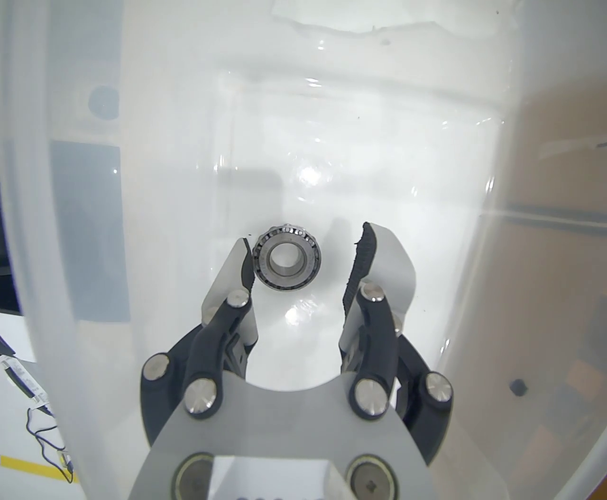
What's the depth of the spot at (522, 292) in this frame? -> 12 cm.
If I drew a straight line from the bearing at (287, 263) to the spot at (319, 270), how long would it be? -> 2 cm.
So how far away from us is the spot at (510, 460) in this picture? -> 11 cm.
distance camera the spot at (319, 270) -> 14 cm.
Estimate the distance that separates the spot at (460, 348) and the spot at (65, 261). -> 27 cm.
